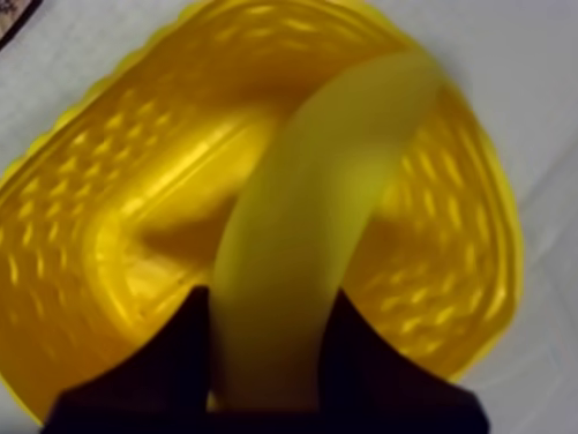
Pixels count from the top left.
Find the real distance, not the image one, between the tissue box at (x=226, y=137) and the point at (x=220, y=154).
no tissue box in view
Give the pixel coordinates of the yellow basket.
(x=34, y=254)
